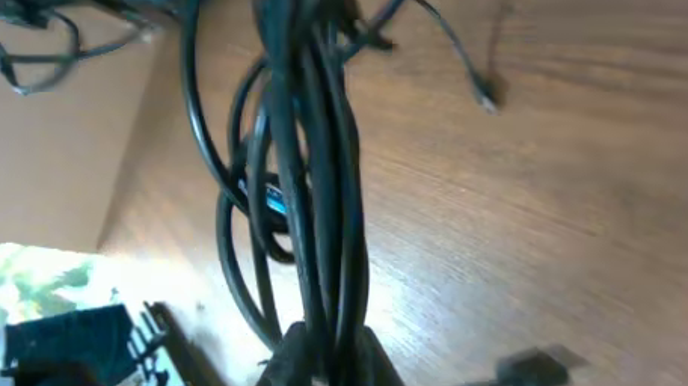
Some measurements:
[INFO] nearer the camera, the spot at pixel (290, 36) or the spot at pixel (172, 20): The spot at pixel (290, 36)
[INFO] the spot at pixel (611, 100) camera depth: 9in
[INFO] camera depth of the spot at pixel (171, 294): 23in
[INFO] the spot at pixel (380, 254) z-depth: 13in
[INFO] the spot at pixel (189, 314) depth: 22in
[INFO] range the spot at pixel (288, 275) to the spot at pixel (172, 20): 10in
[INFO] estimated depth of the spot at pixel (288, 275): 16in
